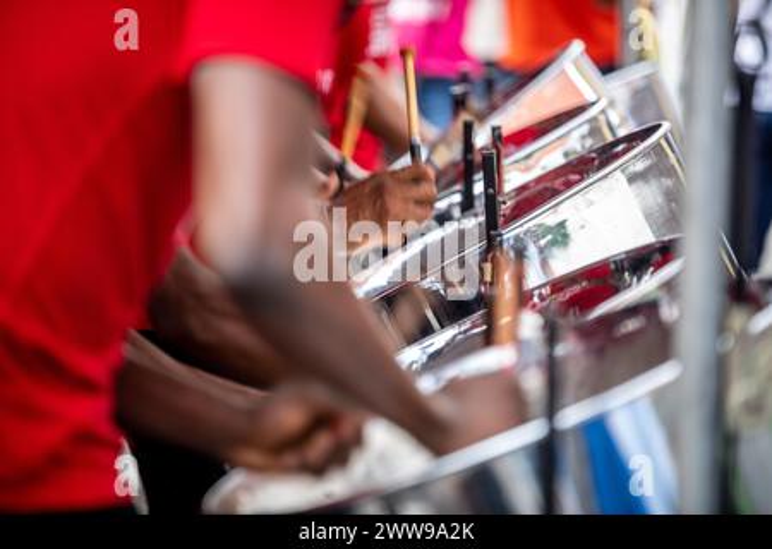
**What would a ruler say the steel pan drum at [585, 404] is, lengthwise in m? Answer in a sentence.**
That's around 0.48 m.

